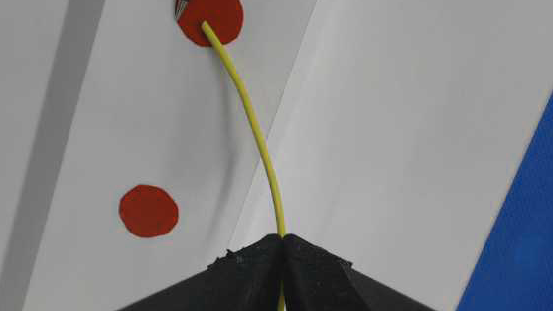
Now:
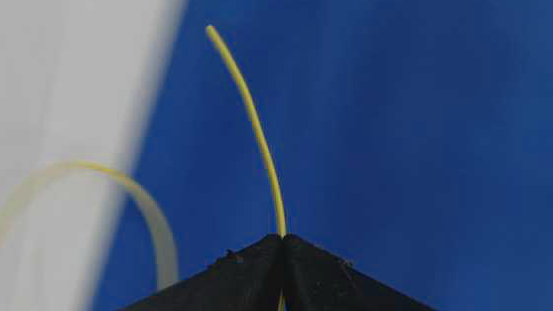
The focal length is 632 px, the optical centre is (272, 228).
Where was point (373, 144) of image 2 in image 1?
out of view
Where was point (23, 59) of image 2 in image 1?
hidden
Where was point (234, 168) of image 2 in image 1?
out of view
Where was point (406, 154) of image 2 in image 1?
out of view
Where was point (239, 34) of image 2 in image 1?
out of view
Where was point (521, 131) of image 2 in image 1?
out of view
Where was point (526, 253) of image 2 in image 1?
out of view
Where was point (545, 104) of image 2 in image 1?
out of view
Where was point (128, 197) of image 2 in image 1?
out of view
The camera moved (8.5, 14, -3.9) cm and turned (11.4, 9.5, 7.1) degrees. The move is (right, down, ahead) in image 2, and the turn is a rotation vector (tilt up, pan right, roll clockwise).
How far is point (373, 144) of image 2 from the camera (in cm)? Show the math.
Match in image 1: out of view, so can't triangulate
Estimated depth: about 29.8 cm
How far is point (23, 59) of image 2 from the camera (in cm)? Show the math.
Match in image 1: hidden, so can't triangulate
Estimated depth: about 25.6 cm
